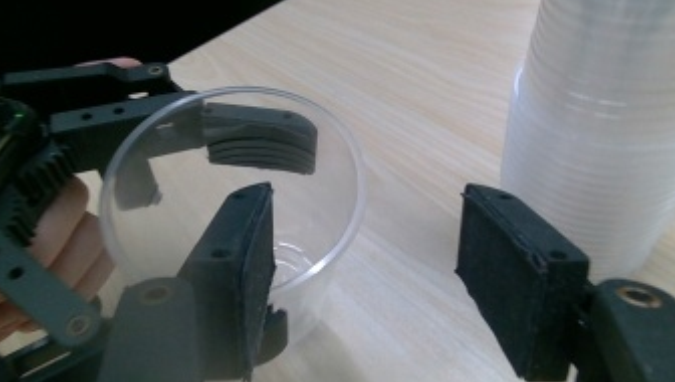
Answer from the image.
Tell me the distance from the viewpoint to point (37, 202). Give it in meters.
Roughly 0.137 m from the viewpoint.
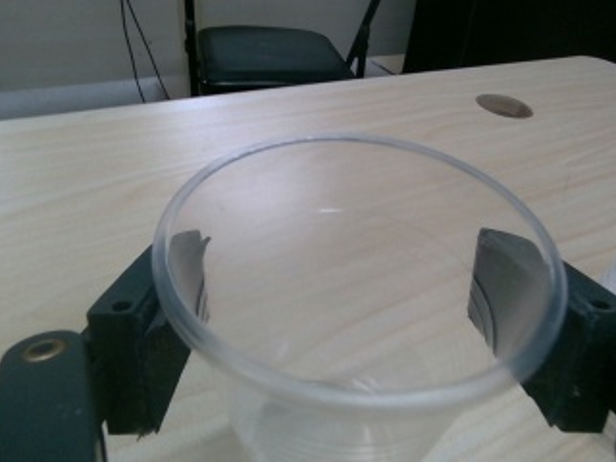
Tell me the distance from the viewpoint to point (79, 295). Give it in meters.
Roughly 0.174 m from the viewpoint.
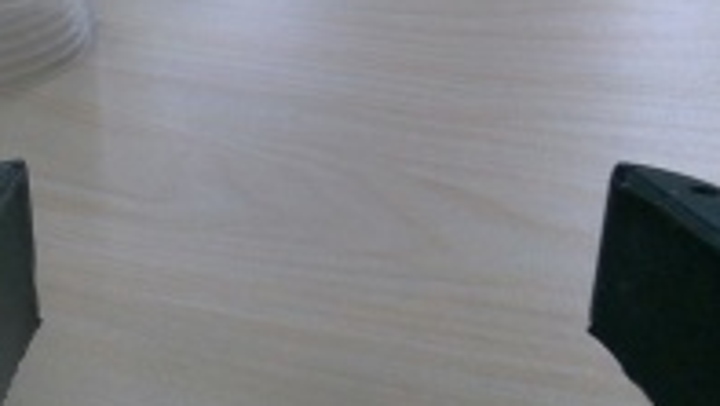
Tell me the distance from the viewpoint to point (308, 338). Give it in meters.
Roughly 0.170 m from the viewpoint.
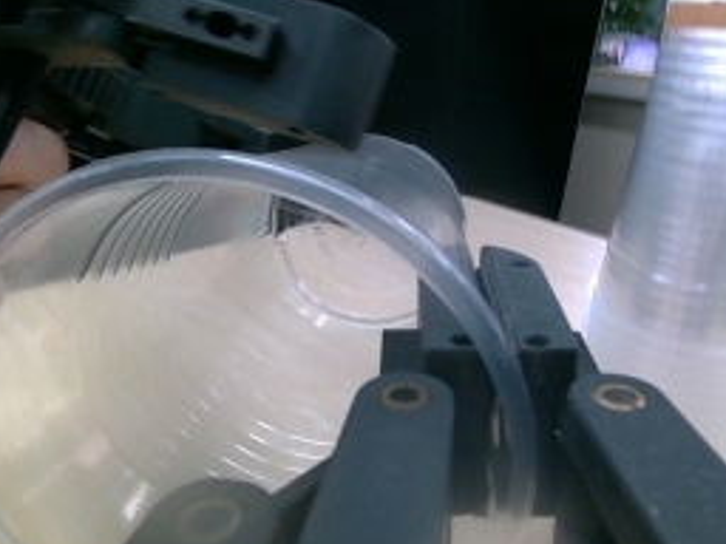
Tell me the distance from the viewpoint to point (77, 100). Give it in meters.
Roughly 0.165 m from the viewpoint.
